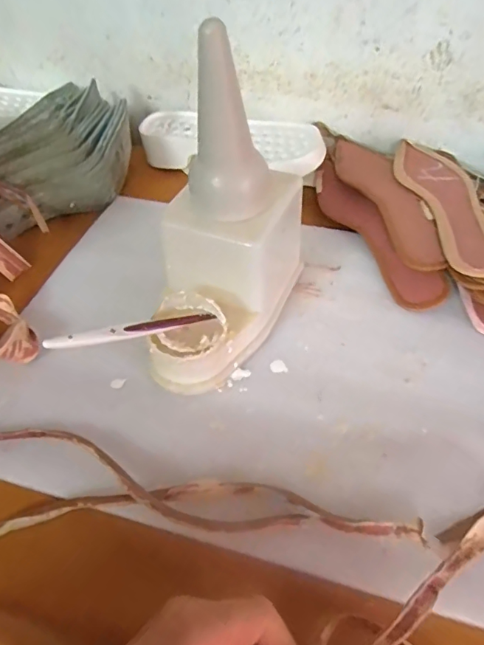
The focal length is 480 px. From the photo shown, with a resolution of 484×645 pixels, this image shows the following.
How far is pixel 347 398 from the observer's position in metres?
0.414

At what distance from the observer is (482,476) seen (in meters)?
0.359

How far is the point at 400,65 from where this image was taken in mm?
570

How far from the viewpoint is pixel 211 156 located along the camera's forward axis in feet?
1.259

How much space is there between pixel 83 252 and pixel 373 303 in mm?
328

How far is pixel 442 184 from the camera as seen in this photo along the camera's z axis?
54.3 centimetres

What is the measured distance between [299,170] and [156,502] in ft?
1.361

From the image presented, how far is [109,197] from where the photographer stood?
595 millimetres

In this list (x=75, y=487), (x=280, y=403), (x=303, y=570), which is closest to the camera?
(x=303, y=570)

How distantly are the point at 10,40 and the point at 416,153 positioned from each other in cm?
57.6

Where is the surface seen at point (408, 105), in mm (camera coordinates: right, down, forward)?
(206, -268, 600)

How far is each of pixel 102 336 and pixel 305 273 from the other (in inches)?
9.13

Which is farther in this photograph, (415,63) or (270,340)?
(415,63)

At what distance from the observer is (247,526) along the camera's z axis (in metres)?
0.340

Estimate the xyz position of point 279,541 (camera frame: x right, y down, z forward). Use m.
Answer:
(0.026, 0.150, 0.332)

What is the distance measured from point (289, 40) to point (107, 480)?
53.1 cm

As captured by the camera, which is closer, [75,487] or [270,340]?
[75,487]

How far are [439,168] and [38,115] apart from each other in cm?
50.3

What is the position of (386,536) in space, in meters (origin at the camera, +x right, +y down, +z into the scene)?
(0.099, 0.148, 0.334)

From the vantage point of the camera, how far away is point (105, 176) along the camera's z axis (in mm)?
571

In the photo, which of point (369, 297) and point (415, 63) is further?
point (415, 63)

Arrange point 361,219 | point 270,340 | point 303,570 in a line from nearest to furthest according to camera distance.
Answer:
point 303,570 → point 270,340 → point 361,219

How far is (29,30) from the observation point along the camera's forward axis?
0.662 meters
